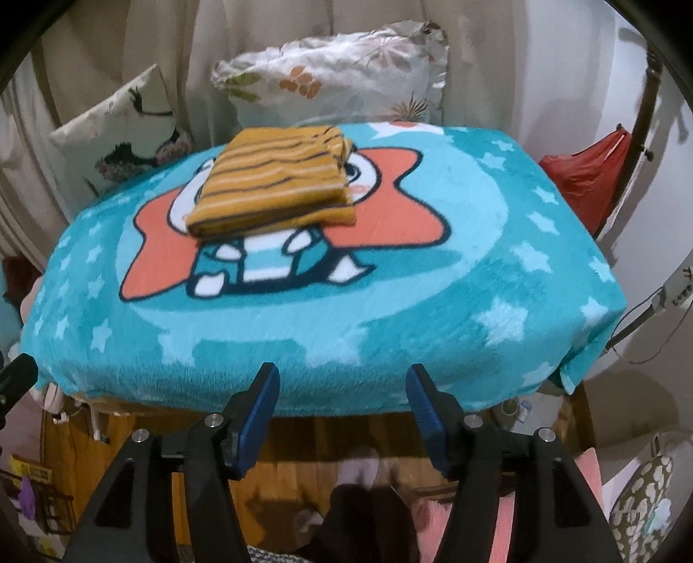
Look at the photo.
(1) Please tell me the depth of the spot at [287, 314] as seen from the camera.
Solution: That's 24.0 centimeters.
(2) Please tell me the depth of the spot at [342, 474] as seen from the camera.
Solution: That's 69.9 centimeters.
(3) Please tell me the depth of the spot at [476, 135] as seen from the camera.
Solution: That's 44.4 centimeters.
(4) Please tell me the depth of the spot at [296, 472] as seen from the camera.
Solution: That's 75.4 centimeters.
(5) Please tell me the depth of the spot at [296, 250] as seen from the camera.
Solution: That's 28.5 centimeters.
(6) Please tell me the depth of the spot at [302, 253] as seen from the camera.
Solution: That's 28.1 centimeters.
